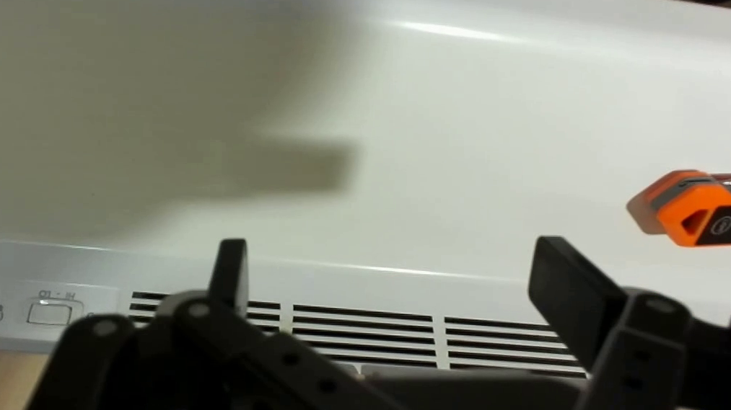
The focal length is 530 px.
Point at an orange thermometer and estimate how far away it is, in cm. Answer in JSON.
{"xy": [693, 207], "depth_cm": 27.1}
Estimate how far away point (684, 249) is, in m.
0.316
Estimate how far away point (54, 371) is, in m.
0.094
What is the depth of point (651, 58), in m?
0.242
